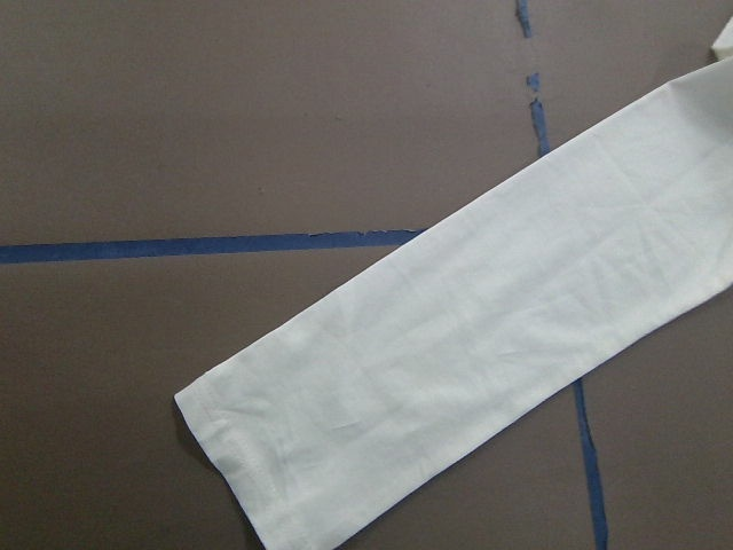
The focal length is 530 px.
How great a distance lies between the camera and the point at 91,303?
0.785ft

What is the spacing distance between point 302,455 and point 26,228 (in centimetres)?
16.1

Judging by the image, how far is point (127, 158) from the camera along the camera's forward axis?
24.9cm

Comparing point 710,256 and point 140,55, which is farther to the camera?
point 710,256

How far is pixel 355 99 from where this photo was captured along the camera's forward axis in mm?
266

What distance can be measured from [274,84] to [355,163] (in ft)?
0.183

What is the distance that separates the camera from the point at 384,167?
264 mm

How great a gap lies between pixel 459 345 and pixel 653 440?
0.108 metres

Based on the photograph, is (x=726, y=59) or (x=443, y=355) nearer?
(x=443, y=355)

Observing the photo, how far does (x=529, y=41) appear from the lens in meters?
0.284

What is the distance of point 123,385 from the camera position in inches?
9.31

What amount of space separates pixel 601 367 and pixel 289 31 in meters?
0.229

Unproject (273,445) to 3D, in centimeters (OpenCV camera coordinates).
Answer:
(-4.2, 7.5, 23.9)

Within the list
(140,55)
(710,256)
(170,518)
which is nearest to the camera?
(170,518)

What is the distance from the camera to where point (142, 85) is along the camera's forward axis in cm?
25.4

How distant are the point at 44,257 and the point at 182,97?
9.7 cm

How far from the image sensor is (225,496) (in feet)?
0.775

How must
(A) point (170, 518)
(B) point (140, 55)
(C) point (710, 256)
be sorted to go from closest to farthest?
1. (A) point (170, 518)
2. (B) point (140, 55)
3. (C) point (710, 256)

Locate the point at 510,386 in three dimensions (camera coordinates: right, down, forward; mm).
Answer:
(69, 52, 257)

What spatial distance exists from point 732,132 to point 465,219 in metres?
0.163

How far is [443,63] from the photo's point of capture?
27.5cm

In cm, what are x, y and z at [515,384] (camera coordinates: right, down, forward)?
(7.2, 5.1, 25.7)

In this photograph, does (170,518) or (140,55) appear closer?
(170,518)
